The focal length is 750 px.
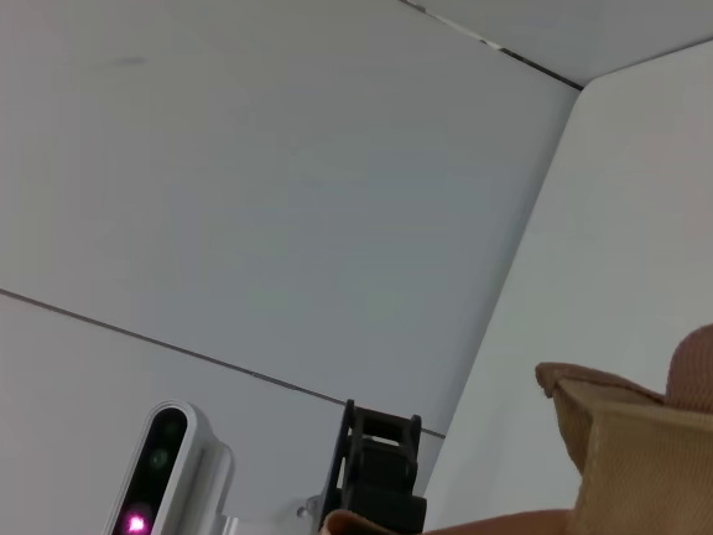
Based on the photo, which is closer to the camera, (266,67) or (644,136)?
(644,136)

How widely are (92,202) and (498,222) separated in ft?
1.33

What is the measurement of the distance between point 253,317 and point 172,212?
5.01 inches

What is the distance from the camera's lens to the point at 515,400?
2.230 feet

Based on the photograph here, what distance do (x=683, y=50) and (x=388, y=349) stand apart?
0.39 metres

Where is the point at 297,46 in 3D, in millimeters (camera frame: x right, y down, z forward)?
(-57, -216, 739)

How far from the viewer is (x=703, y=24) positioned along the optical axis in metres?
0.59

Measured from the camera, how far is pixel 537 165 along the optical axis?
2.645 ft

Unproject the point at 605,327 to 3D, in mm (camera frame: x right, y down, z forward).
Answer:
(198, 48, 591)

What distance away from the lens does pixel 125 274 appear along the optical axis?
0.71 m

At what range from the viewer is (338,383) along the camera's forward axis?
768 mm

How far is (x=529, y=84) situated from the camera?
0.80 m

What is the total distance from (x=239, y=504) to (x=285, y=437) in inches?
3.07

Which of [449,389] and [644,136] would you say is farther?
[449,389]

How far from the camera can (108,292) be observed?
70.9cm

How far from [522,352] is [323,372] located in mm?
202

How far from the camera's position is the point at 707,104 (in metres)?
0.58

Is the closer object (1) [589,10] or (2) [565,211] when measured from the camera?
(1) [589,10]

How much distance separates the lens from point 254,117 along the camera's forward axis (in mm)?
733

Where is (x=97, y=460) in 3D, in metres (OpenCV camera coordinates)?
(-0.243, 0.181, 0.715)

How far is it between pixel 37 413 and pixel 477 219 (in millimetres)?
468
